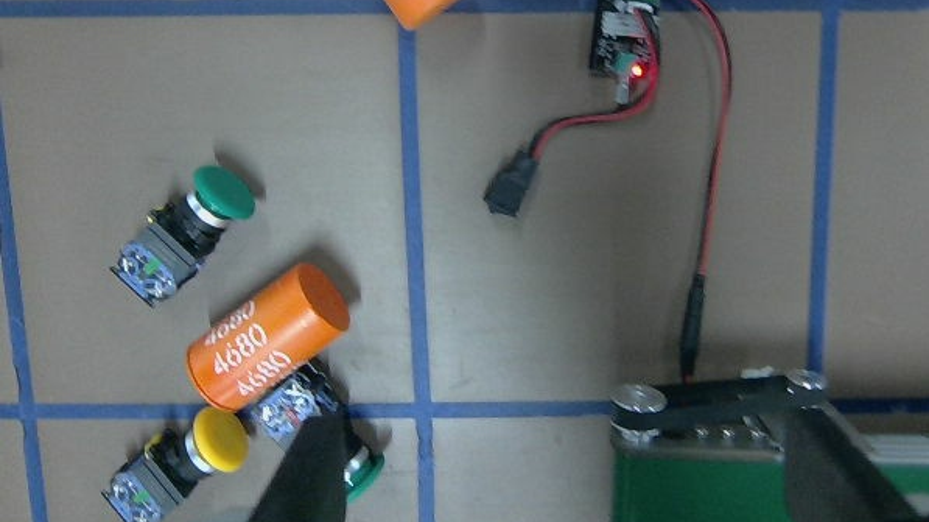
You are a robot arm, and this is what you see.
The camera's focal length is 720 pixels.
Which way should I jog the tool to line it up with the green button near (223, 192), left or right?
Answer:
left
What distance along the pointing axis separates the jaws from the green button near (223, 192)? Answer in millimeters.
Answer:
237 mm
